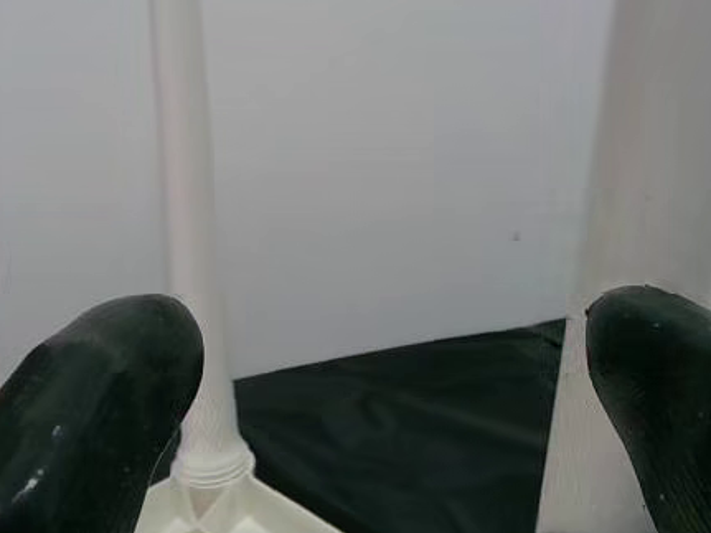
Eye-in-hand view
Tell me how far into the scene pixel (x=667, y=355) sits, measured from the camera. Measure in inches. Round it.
Approximately 3 inches.
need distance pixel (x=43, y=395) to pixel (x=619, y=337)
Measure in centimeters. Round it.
It comes to 7 centimeters.
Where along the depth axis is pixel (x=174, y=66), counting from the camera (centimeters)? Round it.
I'd say 32 centimeters.
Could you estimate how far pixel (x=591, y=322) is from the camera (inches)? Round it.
Roughly 4 inches.
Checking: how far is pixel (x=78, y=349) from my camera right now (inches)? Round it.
Looks like 3 inches.
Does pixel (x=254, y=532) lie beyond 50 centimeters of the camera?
No.
